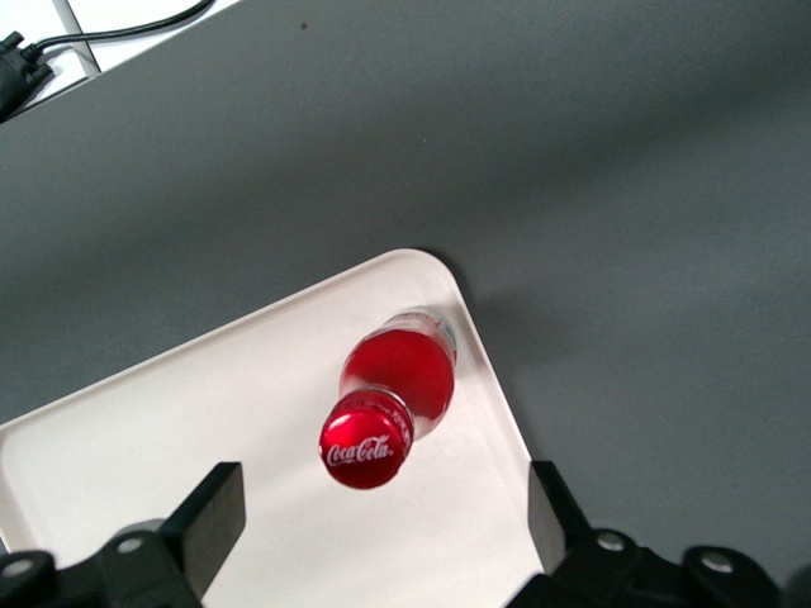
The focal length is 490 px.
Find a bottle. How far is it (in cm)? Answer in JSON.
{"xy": [384, 417], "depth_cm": 16.6}
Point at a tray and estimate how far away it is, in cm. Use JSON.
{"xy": [164, 442], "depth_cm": 34.2}
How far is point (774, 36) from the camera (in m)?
0.29
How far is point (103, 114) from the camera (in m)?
0.33
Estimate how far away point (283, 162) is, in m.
0.32
